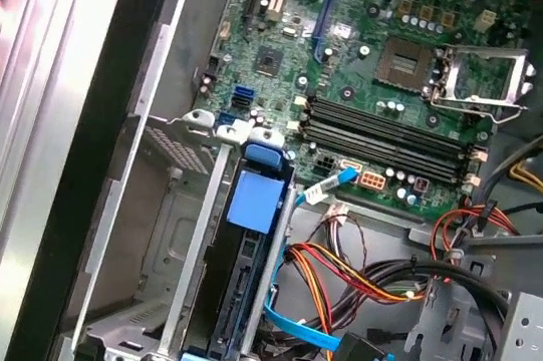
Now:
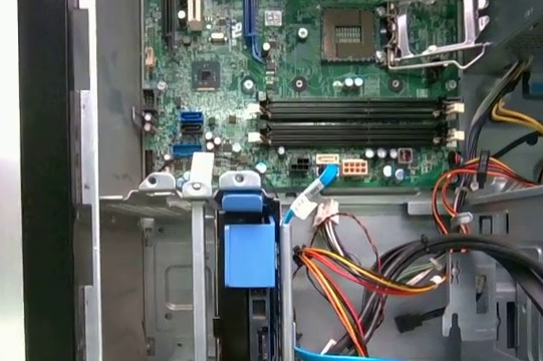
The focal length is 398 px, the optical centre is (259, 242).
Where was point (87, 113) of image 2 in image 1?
[162, 44]
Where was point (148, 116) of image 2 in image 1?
[206, 80]
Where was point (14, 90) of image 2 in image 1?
[100, 24]
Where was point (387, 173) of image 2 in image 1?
[400, 195]
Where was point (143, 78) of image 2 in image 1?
[213, 47]
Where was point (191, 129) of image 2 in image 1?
[240, 103]
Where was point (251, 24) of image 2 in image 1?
[321, 29]
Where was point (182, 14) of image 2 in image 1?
[264, 2]
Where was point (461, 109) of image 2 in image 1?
[483, 158]
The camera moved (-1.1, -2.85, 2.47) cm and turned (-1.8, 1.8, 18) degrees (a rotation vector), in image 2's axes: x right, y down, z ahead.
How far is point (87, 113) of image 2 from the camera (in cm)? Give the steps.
Same point in image 1: (162, 44)
Lens distortion: small
Corrected for the turn = (162, 44) rotated by (1.8, -1.8, -18) degrees = (87, 69)
Disparity in y = 69 − 113 = -44 px
Pixels from centre = 69 − 242 = -173 px
Depth = (focal length × move down − pixels from centre × move ahead) / disparity = (398 × (-2.85) − (-173) × 2.47) / (-44) = (-1134.3 − (-427.31)) / (-44) = -706.99 / (-44) = 16.1 cm
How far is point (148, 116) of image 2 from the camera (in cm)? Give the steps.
Same point in image 1: (206, 80)
Lens distortion: small
Corrected for the turn = (206, 80) rotated by (1.8, -1.8, -18) degrees = (142, 91)
Disparity in y = 91 − 116 = -25 px
Pixels from centre = 91 − 242 = -151 px
Depth = (focal length × move down − pixels from centre × move ahead) / disparity = (398 × (-2.85) − (-151) × 2.47) / (-25) = (-1134.3 − (-372.97)) / (-25) = -761.33 / (-25) = 30.5 cm
